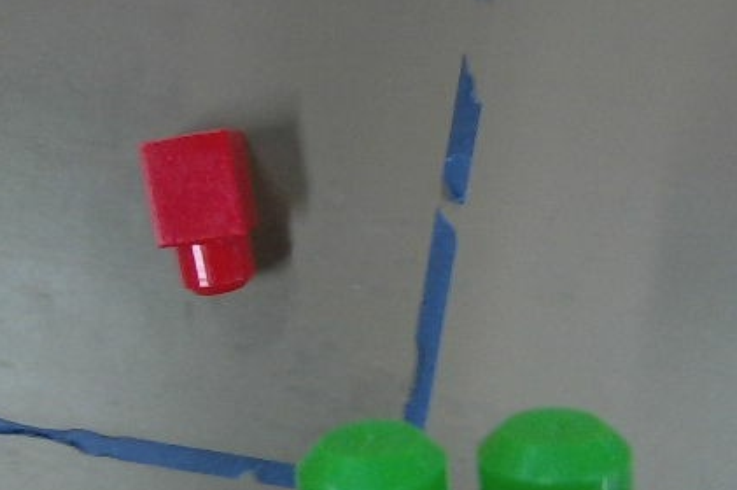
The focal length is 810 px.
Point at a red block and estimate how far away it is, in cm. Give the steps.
Pixel: (198, 172)
Edge pixels: (192, 136), (218, 293)
Size in the image = √((218 - 192)² + (293 - 136)²) = 159 px
Actual size ≈ 5.6 cm
Distance from the camera = focal length · actual size / size in the image = 810 · 5.6 / 159 = 28.5 cm
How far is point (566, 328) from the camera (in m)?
0.32
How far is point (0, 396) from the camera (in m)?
0.32
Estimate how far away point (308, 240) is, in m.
0.31
